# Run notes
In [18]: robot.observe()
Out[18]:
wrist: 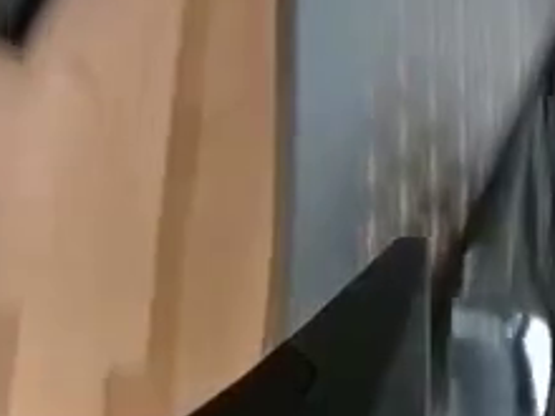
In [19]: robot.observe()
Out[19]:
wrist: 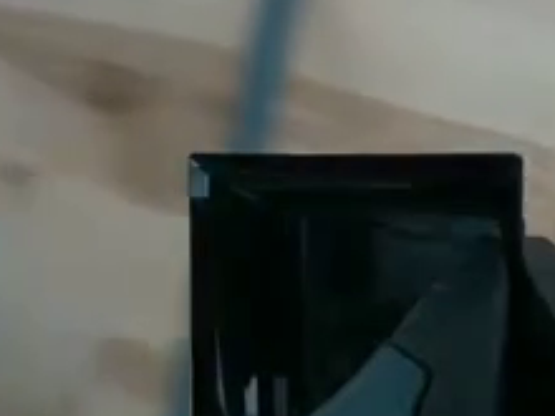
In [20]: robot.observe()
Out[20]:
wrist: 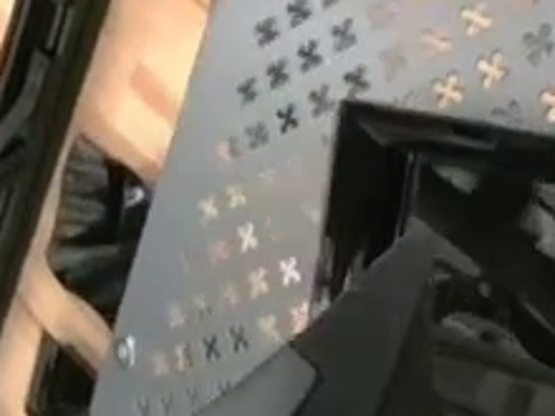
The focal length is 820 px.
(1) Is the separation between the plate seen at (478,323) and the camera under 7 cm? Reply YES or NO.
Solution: NO
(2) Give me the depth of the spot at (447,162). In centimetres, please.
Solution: Close to 14.2 cm.
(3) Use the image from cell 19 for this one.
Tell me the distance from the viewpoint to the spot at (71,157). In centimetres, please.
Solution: Approximately 31.4 cm.
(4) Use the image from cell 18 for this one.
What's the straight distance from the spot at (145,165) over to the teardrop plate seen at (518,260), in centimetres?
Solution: Somewhere around 18.1 cm.
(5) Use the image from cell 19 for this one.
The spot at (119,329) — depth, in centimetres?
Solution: 30.4 cm, roughly.
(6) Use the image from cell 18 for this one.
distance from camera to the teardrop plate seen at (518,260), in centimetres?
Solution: 18.1 cm from the camera.
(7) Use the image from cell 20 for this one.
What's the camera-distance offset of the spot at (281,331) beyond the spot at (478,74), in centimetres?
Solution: It's 4.3 cm deeper.
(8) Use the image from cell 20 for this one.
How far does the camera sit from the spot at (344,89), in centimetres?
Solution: I'd estimate 18.3 cm.
